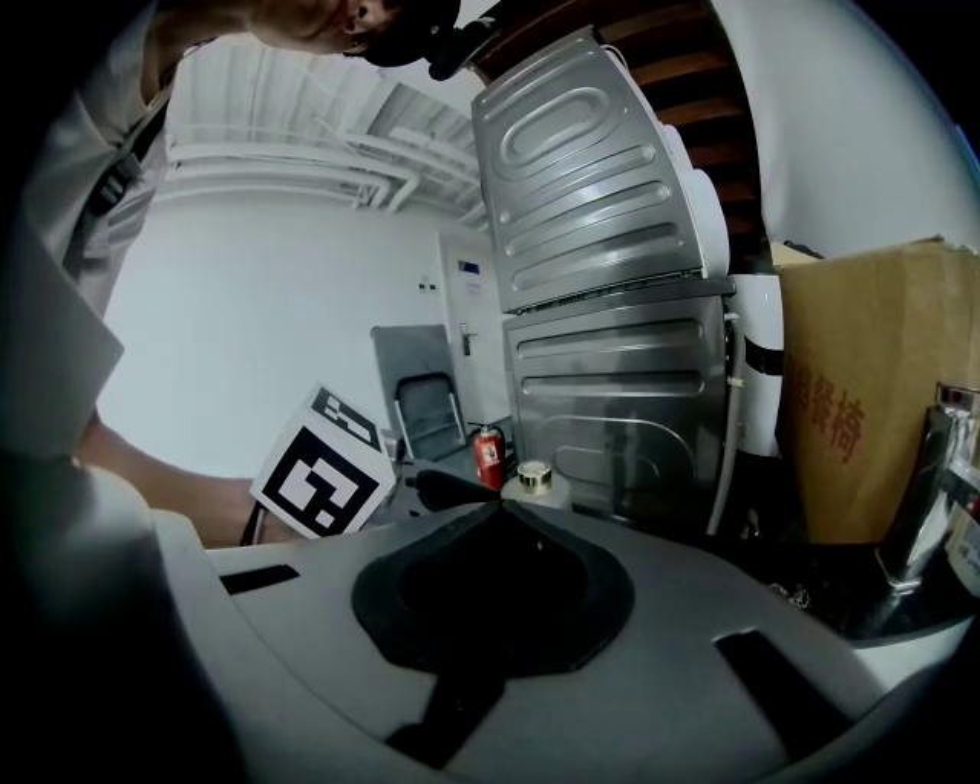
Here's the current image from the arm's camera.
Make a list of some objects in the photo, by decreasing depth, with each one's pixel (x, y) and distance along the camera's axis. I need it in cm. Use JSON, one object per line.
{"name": "white door", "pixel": [473, 317], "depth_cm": 237.8}
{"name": "red fire extinguisher", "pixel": [489, 443], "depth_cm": 99.2}

